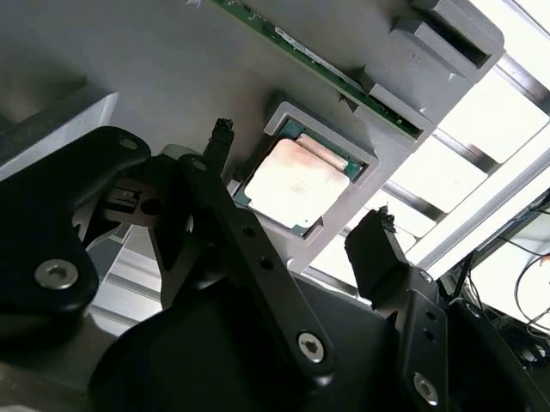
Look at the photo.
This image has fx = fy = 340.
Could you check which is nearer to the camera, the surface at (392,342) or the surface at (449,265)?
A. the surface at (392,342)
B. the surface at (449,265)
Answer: A
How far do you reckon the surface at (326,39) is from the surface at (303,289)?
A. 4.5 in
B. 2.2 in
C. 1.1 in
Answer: A
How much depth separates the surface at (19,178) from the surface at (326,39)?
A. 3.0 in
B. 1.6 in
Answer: A
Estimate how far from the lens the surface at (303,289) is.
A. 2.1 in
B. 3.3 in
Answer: B
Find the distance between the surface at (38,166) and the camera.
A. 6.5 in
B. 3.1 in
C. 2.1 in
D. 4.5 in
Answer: B
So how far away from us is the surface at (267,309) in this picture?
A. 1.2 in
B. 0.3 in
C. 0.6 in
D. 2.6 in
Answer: D
